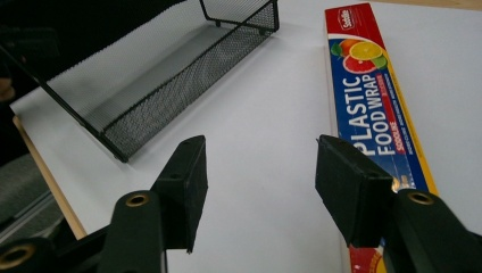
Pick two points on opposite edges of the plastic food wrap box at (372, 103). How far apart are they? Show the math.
Physical span ~ 5.6 cm
Edges: (335, 117), (401, 94)
Span in the image = sqrt((401 - 335)**2 + (117 - 94)**2) = 70 px
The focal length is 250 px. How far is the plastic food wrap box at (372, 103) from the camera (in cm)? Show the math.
Depth = focal length * physical span / span in the image = 250 * 5.6 / 70 = 20.0 cm
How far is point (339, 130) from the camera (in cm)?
18.6
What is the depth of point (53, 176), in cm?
30.7
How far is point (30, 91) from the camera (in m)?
0.467
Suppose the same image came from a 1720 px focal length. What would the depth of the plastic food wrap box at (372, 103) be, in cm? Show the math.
Depth = focal length * physical span / span in the image = 1720 * 5.6 / 70 = 137.6 cm
